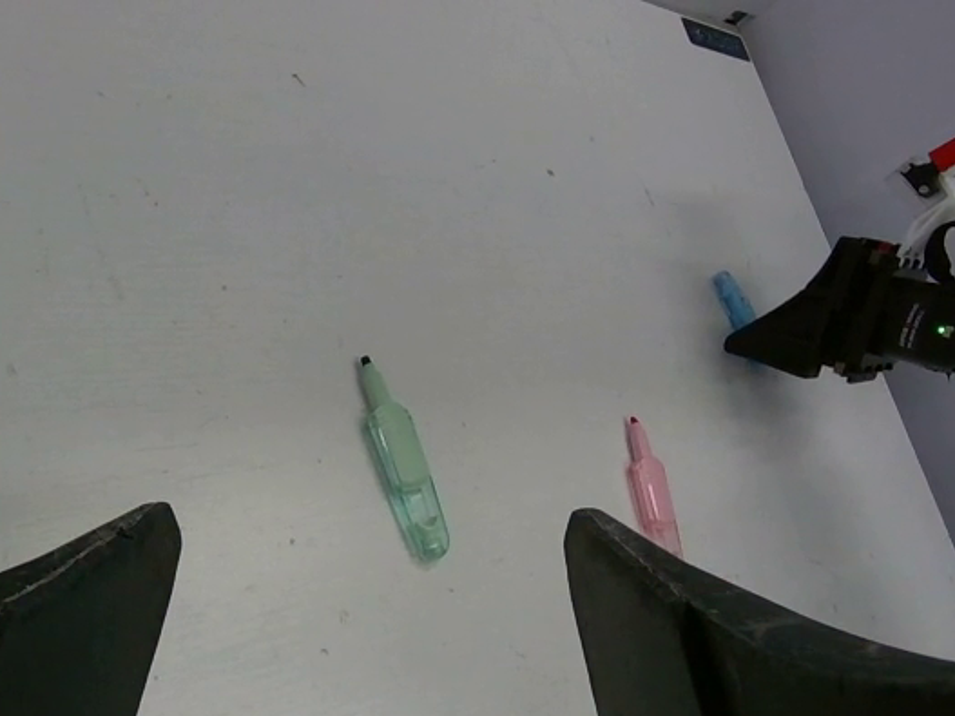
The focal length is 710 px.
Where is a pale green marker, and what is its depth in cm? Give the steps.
Position in the image: (390, 425)
Edge pixels: (365, 357), (435, 559)
Size in the image = sqrt((435 - 365)^2 + (559 - 357)^2) = 214 px
Physical size ≈ 11.8 cm
Distance = focal length * physical size / size in the image = 710 * 11.8 / 214 = 39.1 cm
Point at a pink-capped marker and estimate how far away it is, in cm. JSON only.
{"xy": [651, 497], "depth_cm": 47.4}
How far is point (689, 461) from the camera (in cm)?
52.2
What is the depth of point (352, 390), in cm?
39.7
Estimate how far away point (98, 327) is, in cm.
33.7
